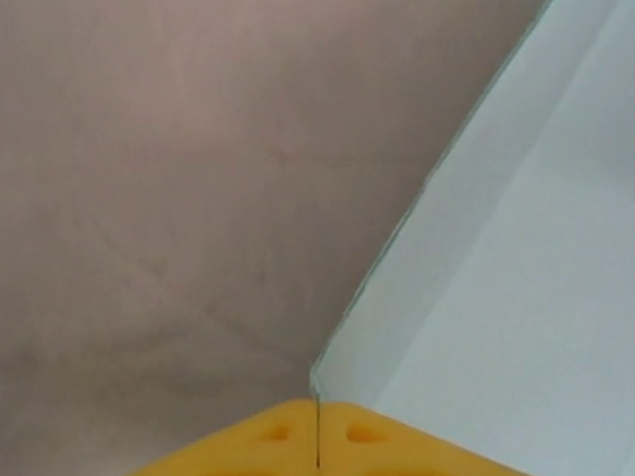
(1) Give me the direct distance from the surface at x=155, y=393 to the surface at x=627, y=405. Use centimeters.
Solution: 14.3 cm
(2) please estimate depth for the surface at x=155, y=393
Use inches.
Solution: 5.2 in
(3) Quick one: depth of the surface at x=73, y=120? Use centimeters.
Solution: 12.7 cm
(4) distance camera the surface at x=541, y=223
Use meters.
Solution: 0.174 m
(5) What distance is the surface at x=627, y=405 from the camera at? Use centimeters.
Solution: 19.1 cm
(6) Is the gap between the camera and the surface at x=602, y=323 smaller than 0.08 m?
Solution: nope
